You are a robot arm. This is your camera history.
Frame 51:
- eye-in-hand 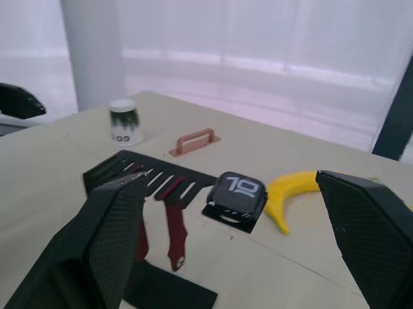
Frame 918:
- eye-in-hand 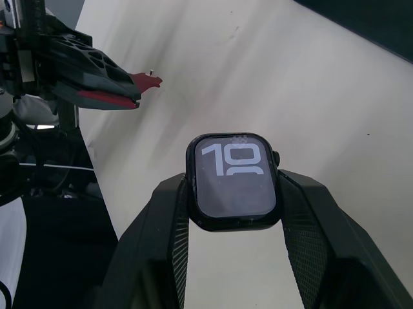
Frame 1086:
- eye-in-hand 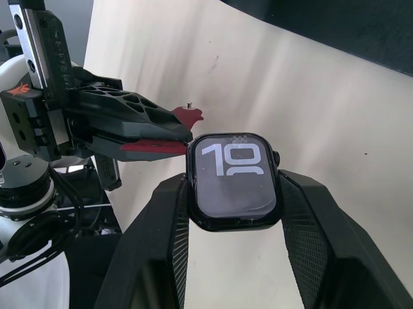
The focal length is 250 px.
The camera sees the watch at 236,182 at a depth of 3.6 in.
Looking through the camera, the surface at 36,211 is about 11.3 in away.
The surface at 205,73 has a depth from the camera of 8.1 in.
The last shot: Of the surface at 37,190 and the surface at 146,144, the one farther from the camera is the surface at 37,190.
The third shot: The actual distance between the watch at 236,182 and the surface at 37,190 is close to 10.5 in.
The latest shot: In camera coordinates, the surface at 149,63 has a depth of 12.0 in.
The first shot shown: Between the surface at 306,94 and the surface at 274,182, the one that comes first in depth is the surface at 274,182.
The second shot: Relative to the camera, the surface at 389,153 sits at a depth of 4.3 in.
